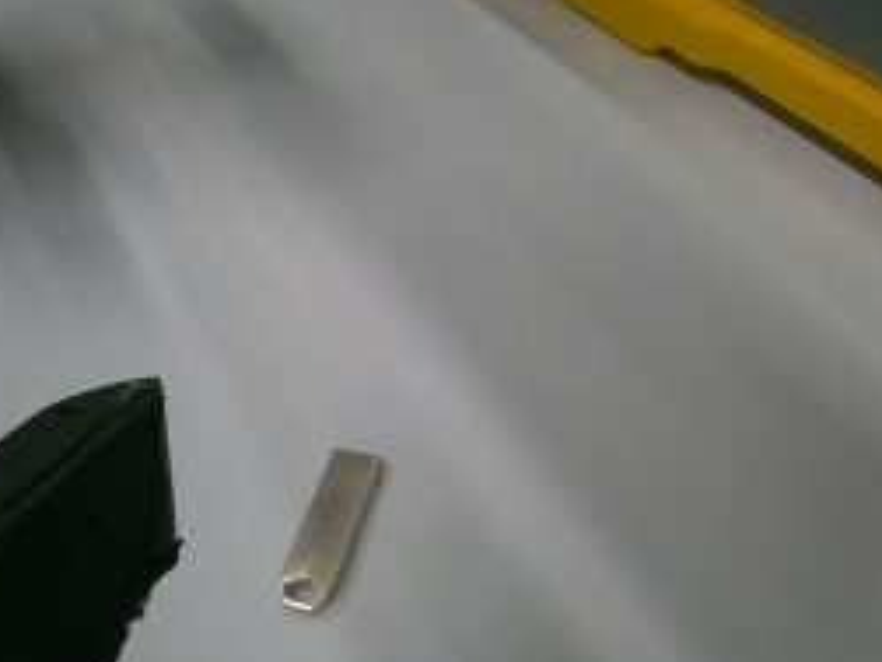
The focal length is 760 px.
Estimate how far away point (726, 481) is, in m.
0.170
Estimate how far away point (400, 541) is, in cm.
17.2
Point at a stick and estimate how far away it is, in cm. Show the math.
Pixel: (330, 527)
Opposite edges: (297, 611), (362, 453)
Span in pixels = √((362 − 297)² + (611 − 453)²) = 171 px
True span ≈ 3.8 cm
Distance from the camera = focal length × true span / span in pixels = 760 × 3.8 / 171 = 16.9 cm
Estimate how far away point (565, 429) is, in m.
0.183
